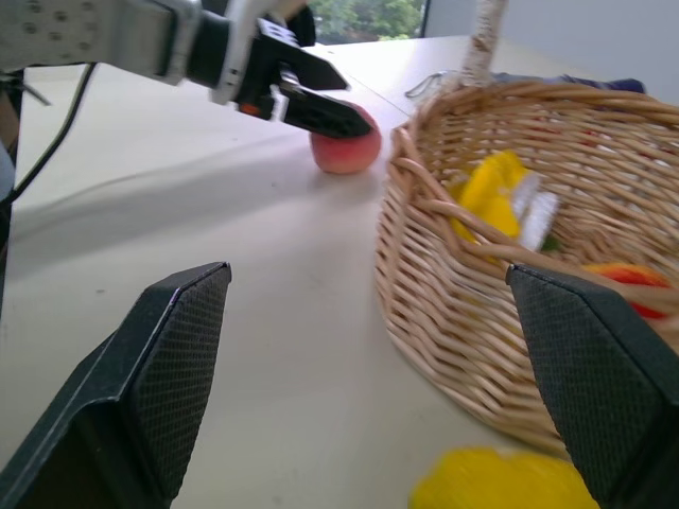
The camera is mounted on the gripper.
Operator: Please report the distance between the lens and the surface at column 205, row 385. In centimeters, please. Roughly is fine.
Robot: 8 centimetres
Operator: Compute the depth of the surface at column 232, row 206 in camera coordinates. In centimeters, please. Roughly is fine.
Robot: 32 centimetres
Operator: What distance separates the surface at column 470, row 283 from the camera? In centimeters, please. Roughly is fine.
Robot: 17 centimetres
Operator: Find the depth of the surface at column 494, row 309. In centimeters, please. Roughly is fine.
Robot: 17 centimetres
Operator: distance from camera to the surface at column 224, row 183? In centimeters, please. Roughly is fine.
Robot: 34 centimetres
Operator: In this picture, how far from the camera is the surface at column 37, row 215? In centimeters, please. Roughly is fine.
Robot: 30 centimetres
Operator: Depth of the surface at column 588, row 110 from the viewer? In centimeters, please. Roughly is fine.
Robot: 27 centimetres
